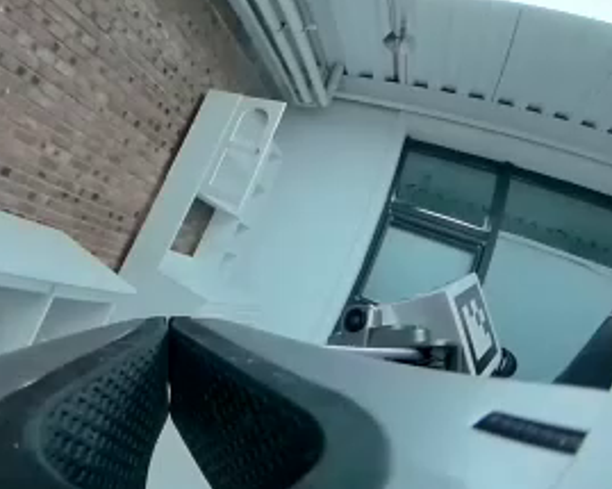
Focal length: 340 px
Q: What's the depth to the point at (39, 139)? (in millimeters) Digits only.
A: 1173
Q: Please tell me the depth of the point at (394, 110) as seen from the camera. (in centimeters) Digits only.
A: 319.4
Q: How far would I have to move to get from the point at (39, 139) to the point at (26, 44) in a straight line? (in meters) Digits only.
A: 0.455
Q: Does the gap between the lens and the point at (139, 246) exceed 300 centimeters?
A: no
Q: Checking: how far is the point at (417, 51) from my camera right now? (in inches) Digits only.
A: 104.9
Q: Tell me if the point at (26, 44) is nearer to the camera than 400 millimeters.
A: no
